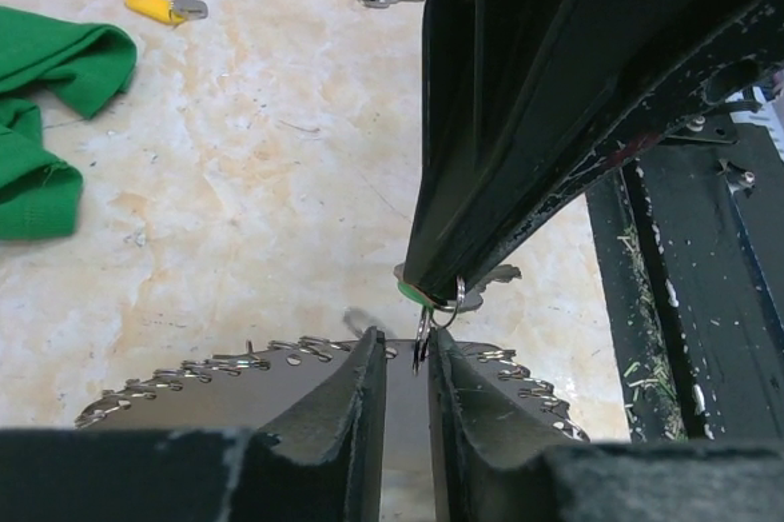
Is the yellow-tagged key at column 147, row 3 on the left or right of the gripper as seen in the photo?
left
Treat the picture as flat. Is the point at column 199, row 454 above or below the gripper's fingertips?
below
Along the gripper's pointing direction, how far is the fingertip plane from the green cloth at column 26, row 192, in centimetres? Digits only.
12.0
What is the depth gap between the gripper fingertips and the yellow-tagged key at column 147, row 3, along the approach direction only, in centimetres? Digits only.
31.4
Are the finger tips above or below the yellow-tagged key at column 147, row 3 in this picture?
below
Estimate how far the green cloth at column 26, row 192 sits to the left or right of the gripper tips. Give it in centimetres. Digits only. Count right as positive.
-19.8
